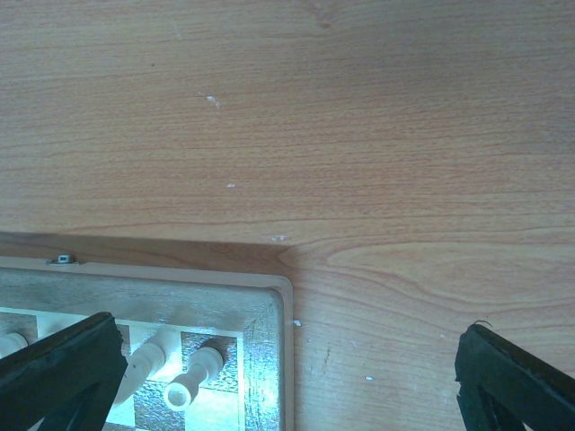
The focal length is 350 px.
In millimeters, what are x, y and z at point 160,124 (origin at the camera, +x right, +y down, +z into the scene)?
(-71, -51, 196)

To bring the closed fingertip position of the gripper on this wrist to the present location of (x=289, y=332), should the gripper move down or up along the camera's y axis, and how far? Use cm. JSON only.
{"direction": "down", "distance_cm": 2.7}

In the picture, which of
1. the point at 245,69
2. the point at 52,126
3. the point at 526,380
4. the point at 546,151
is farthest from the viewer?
the point at 52,126

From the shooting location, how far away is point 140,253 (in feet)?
0.68

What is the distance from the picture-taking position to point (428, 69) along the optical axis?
0.536ft

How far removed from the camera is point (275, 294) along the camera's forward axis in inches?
6.65

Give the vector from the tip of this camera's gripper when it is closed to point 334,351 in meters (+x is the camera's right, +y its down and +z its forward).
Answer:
(0.024, 0.040, 0.095)

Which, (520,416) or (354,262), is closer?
(520,416)

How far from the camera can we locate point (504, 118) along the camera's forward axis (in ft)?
0.52

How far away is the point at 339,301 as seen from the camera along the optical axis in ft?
0.61

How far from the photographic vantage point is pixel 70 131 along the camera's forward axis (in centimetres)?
20.9

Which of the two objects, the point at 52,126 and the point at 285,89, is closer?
the point at 285,89

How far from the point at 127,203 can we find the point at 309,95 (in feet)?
0.40

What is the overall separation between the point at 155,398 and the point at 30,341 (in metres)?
0.08

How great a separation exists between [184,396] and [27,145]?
0.18m

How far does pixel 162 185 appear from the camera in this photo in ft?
0.66

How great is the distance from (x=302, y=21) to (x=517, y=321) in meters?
0.18

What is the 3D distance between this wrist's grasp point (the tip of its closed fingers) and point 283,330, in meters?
0.08

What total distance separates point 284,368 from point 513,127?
157 millimetres

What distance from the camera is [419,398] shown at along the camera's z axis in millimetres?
183

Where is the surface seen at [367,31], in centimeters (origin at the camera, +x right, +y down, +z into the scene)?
(3.8, -8.8, 16.7)

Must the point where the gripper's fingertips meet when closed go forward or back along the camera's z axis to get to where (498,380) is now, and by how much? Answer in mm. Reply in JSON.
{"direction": "back", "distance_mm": 22}

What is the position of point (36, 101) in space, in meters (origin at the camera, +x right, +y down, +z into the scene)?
(-0.153, -0.069, 0.212)

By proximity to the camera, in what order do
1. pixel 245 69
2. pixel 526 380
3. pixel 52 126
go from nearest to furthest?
1. pixel 526 380
2. pixel 245 69
3. pixel 52 126

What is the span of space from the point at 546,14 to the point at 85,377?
21.3 centimetres

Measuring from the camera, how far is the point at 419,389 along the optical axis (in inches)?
7.19
